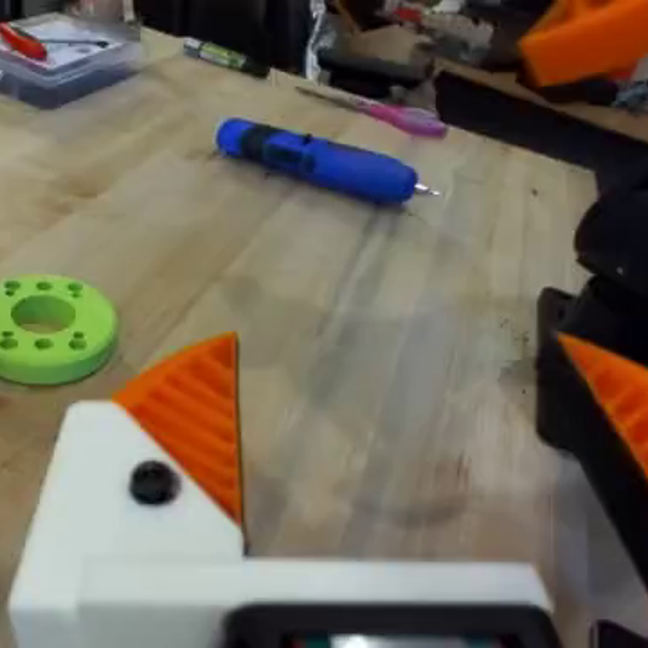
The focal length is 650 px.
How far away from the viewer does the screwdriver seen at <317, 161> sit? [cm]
roughly 64.4 cm
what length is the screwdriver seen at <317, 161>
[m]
roughly 0.248 m
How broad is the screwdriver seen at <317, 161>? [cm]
roughly 4.7 cm
